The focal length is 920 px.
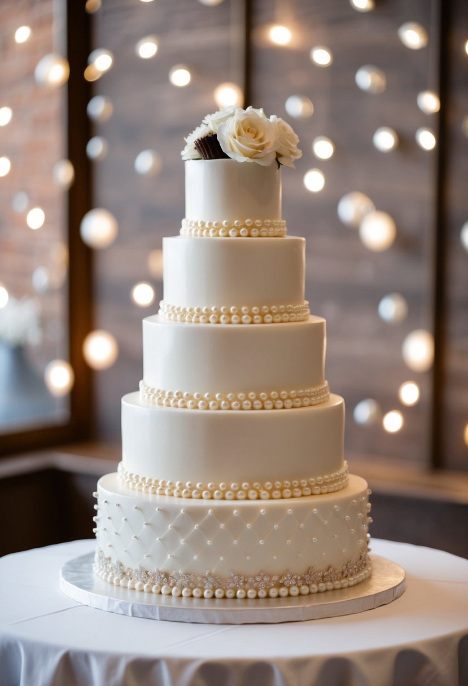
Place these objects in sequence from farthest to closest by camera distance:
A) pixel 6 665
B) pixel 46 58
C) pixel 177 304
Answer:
pixel 46 58 > pixel 177 304 > pixel 6 665

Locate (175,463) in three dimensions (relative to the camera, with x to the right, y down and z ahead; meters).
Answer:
(-0.14, 0.29, 2.23)

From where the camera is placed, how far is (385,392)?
386 centimetres

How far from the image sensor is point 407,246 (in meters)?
3.77

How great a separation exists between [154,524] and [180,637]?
0.31 m

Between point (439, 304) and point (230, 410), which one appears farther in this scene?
point (439, 304)

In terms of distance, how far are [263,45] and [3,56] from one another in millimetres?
1210

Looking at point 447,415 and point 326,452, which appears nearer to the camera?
point 326,452

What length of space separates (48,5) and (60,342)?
64.8 inches

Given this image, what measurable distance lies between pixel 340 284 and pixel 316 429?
69.1 inches

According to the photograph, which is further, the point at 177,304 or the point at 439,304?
the point at 439,304

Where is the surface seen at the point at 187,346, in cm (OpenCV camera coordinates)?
(-11, 1, 226)

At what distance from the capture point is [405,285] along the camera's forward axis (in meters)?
3.78

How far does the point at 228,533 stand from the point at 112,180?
9.29 feet

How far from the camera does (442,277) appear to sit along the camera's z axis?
371cm

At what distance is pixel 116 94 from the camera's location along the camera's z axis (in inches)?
178

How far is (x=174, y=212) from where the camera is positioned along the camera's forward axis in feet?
14.4

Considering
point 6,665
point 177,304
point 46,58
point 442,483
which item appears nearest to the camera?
point 6,665

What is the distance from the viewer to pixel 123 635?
194cm

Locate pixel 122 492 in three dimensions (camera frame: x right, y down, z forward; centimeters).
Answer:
(-28, 37, 227)

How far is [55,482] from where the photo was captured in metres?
4.38

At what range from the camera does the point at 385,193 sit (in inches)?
150

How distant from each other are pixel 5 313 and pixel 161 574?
8.17ft
